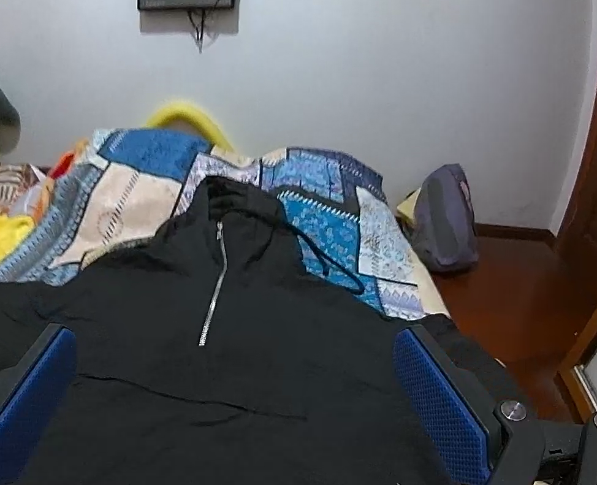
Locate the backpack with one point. (447, 217)
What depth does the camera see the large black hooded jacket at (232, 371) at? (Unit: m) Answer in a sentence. From the look of it, the large black hooded jacket at (232, 371) is 0.36m from the camera.
